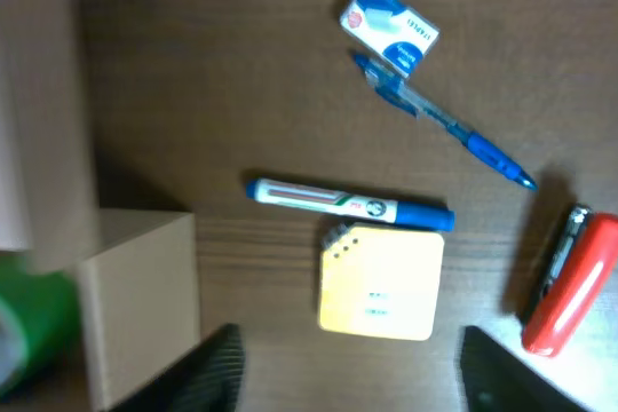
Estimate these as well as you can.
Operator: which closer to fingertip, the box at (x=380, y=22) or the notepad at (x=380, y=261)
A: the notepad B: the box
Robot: A: the notepad
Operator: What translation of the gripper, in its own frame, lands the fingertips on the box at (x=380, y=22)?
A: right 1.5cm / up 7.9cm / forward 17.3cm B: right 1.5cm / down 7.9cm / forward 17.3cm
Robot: A: right 1.5cm / up 7.9cm / forward 17.3cm
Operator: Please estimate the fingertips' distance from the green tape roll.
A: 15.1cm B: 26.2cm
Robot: B: 26.2cm
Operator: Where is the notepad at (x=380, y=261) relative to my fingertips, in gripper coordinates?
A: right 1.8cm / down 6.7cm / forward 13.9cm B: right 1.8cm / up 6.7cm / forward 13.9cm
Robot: A: right 1.8cm / down 6.7cm / forward 13.9cm
